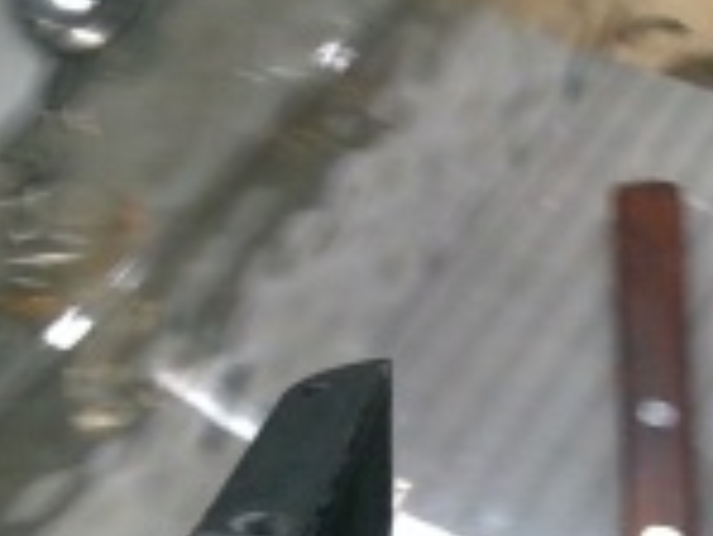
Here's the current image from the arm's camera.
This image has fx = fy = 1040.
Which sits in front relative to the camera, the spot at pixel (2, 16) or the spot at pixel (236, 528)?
The spot at pixel (236, 528).
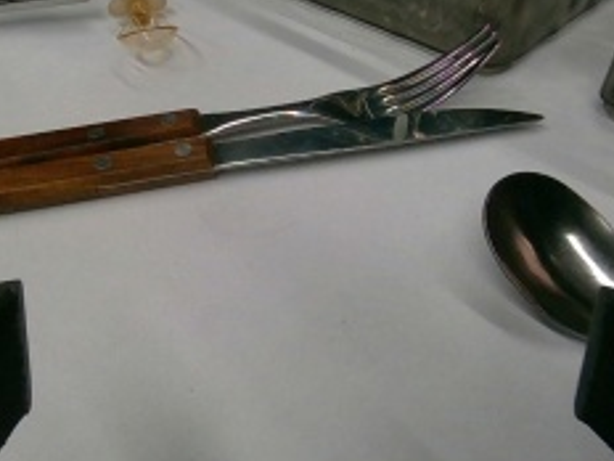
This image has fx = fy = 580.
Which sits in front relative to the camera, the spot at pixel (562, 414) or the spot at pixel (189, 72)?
The spot at pixel (562, 414).
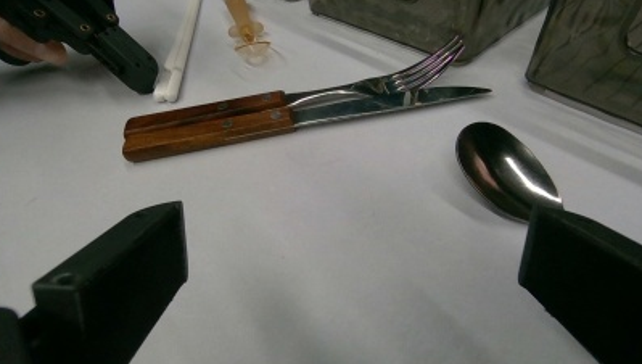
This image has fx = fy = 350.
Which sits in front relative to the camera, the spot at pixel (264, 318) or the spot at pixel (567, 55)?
The spot at pixel (264, 318).
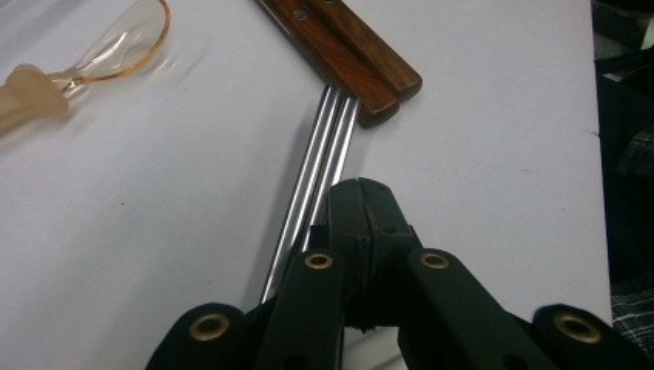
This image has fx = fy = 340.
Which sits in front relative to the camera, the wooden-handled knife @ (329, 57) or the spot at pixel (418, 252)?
The spot at pixel (418, 252).
